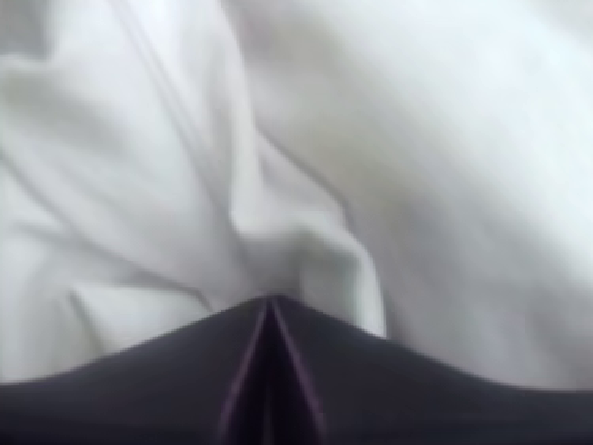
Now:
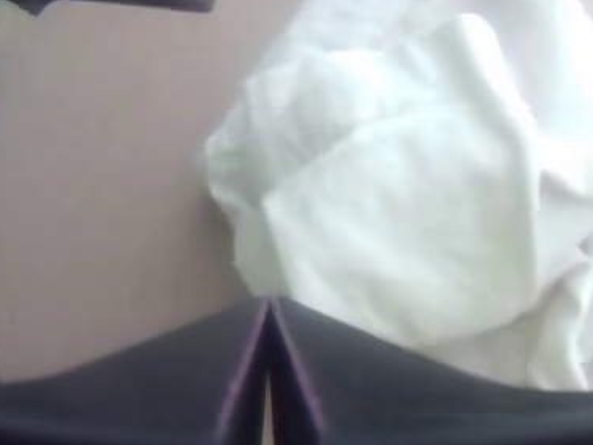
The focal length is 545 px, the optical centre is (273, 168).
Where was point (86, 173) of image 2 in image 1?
out of view
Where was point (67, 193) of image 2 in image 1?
out of view
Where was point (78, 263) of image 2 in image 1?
out of view
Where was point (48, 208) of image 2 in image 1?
out of view
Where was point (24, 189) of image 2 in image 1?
out of view
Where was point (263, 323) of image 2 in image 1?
on the gripper
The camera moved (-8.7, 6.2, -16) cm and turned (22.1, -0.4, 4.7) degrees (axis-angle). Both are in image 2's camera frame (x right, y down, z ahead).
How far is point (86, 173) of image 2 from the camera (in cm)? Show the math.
Match in image 1: out of view, so can't triangulate
Depth ≈ 43.9 cm
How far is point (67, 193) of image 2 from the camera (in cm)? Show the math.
Match in image 1: out of view, so can't triangulate
Depth ≈ 44.5 cm
